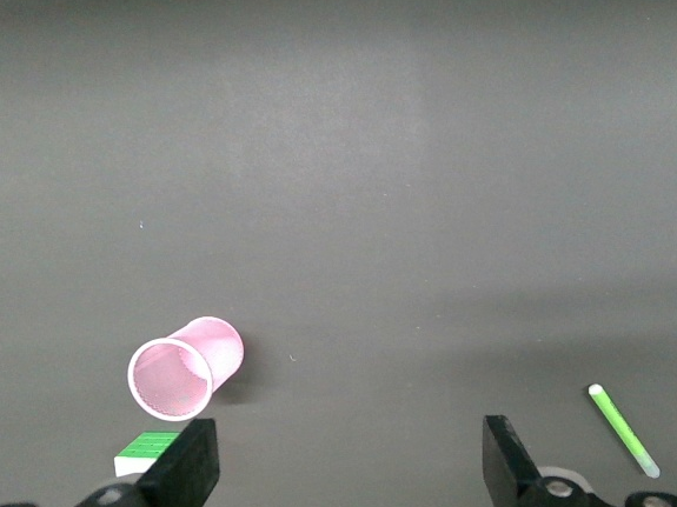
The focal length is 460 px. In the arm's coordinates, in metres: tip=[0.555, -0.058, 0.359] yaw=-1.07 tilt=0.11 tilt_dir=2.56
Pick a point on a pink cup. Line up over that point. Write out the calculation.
Pink cup: pixel (177, 372)
Where the gripper would land: (403, 283)
Offset right in the image ≈ -0.260 m
Offset up in the image ≈ -0.096 m
Image right, in the arm's axes = (cos(yaw), sin(yaw)) = (cos(-1.07), sin(-1.07)) = (0.480, -0.877)
Image up, in the arm's axes = (-sin(yaw), cos(yaw)) = (0.877, 0.480)
Move = offset right × image right + offset up × image up = -0.260 × (0.480, -0.877) + (-0.096) × (0.877, 0.480) = (-0.209, 0.182) m
Goal = tip + move = (0.555, -0.058) + (-0.209, 0.182) = (0.346, 0.124) m
Distance to move = √((-0.209)² + 0.182²) = 0.277 m
Lined up before moving (within 0.02 m)? 0.277 ≥ 0.02, so no
